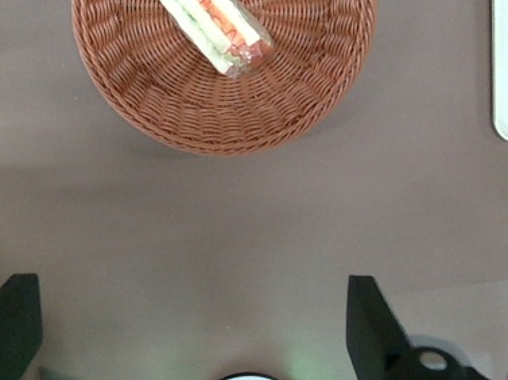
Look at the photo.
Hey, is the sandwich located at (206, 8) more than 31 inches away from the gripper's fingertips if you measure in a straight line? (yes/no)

No

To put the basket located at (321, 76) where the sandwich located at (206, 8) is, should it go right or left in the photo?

Left

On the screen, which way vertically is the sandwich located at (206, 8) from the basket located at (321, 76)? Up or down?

Up

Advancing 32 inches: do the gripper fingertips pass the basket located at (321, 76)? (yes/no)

Yes

